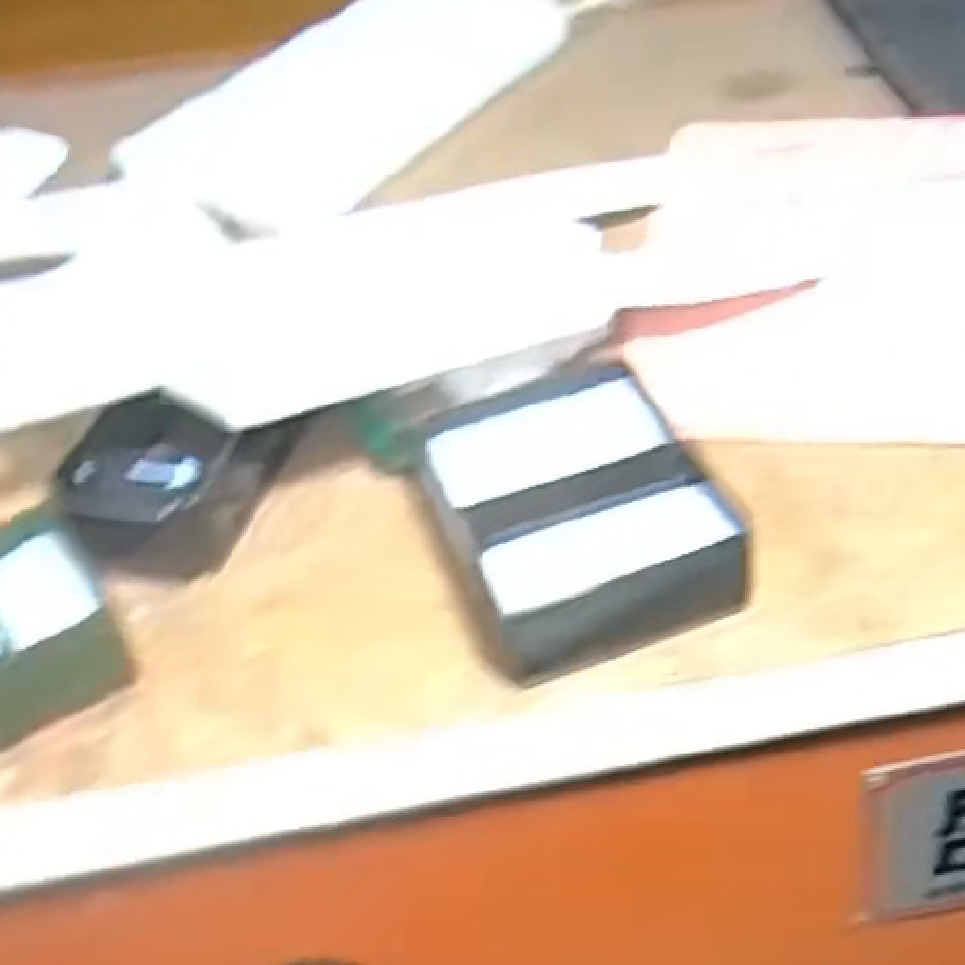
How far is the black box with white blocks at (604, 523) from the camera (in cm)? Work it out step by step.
Endpoints: (466, 605), (734, 506)
Real size ~ 9.9 cm
Size in pixels = sqrt((734 - 466)**2 + (605 - 506)**2) = 286 px
Focal length ~ 1370 px
Depth = focal length * real size / size in pixels = 1370 * 9.9 / 286 = 47.4 cm
